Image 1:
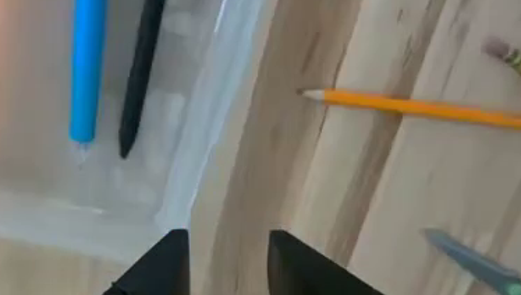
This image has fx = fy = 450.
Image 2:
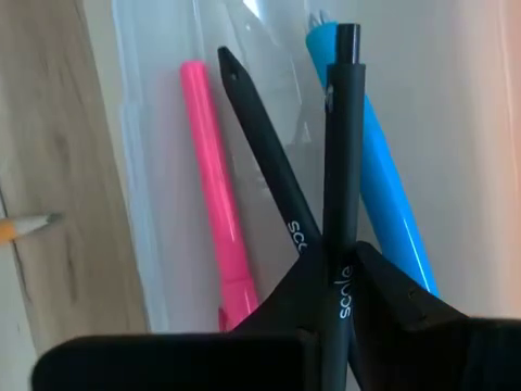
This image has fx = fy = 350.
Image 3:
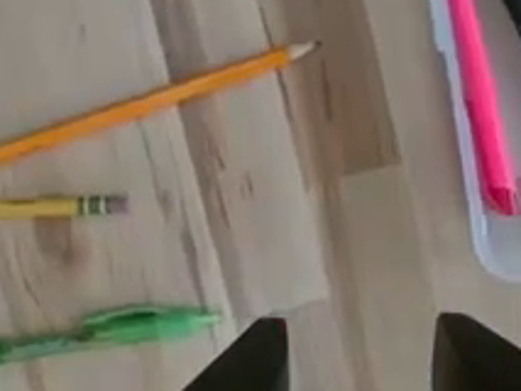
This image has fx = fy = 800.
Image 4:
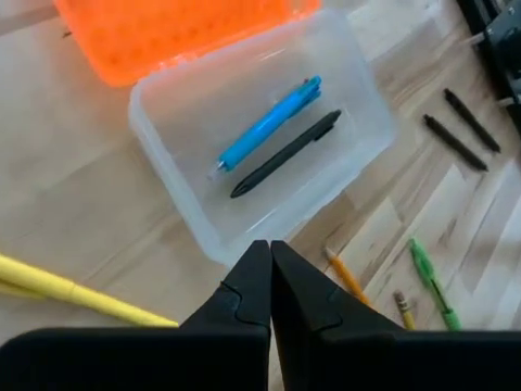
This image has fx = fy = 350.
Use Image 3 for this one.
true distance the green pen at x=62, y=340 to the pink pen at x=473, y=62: 21 cm
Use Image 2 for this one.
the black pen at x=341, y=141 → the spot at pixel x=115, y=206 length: 9 cm
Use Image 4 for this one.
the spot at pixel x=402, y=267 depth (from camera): 37 cm
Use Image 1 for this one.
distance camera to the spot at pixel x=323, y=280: 8 cm
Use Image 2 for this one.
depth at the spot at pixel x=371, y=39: 12 cm
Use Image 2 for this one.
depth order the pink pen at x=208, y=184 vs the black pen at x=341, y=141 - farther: The pink pen
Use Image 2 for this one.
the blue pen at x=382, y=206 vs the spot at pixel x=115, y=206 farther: The spot at pixel x=115, y=206
